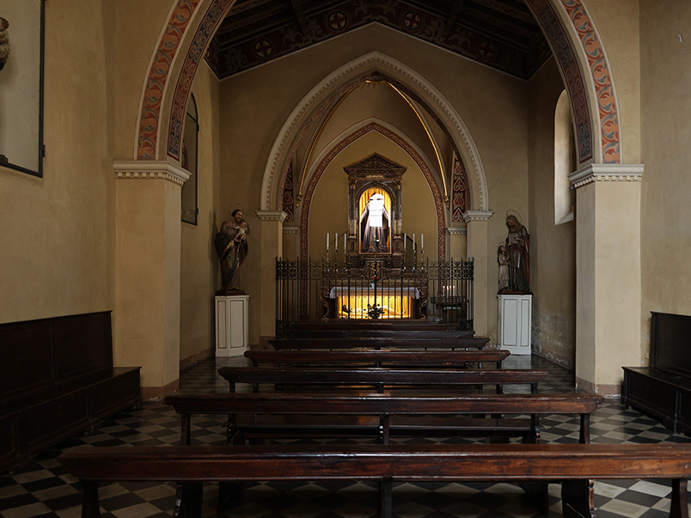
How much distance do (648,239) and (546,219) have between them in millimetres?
3753

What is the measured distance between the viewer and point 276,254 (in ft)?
38.4

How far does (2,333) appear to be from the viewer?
4.61 meters

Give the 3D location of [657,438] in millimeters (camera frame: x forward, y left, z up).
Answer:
(5164, -3012, -1737)

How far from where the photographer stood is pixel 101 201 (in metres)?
6.49

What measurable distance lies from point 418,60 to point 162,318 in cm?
801

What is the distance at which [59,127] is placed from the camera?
5.65m

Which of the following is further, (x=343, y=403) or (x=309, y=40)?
(x=309, y=40)

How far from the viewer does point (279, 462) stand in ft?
7.84

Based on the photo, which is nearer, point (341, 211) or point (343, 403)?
point (343, 403)

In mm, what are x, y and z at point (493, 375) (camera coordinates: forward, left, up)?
(4451, -1231, -970)

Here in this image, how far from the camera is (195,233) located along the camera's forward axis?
9821 mm

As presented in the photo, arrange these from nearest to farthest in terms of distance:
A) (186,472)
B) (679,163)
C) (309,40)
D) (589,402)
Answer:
(186,472)
(589,402)
(679,163)
(309,40)

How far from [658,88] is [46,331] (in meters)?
7.44

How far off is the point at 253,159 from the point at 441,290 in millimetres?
6086

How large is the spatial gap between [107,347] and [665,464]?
6004 millimetres

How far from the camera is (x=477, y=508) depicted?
11.6 feet

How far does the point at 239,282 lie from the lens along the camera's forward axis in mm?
11526

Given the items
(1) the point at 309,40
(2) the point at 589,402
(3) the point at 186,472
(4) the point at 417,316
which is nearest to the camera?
(3) the point at 186,472

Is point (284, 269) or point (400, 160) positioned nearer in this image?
point (284, 269)

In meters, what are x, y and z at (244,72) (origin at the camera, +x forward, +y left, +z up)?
(11.64, 2.17, 4.00)

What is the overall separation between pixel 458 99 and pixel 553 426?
7.98 m

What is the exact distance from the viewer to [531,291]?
11.1 metres
